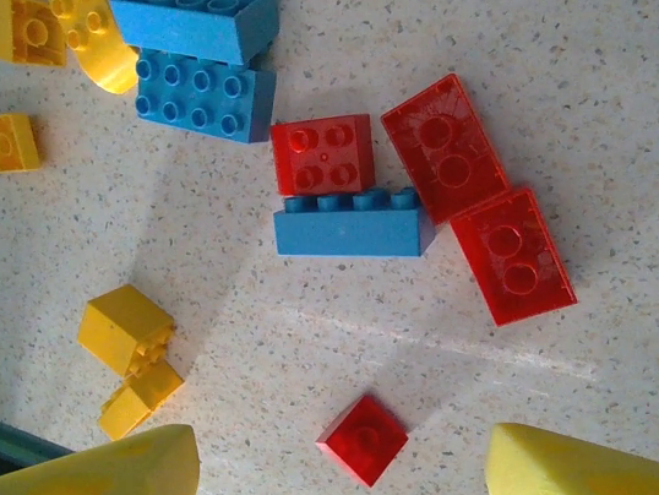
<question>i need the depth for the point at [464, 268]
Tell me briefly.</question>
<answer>Roughly 214mm from the viewpoint.</answer>
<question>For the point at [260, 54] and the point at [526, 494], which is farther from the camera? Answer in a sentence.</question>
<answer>That would be the point at [260, 54].</answer>
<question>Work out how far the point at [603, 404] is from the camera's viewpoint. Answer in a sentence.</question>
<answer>I'd estimate 205mm.</answer>
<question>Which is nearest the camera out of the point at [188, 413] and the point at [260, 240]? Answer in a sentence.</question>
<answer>The point at [260, 240] is nearer the lens.</answer>
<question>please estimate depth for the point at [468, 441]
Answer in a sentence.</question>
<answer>Its depth is about 235mm.</answer>
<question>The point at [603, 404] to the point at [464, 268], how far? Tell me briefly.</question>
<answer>About 85mm.</answer>
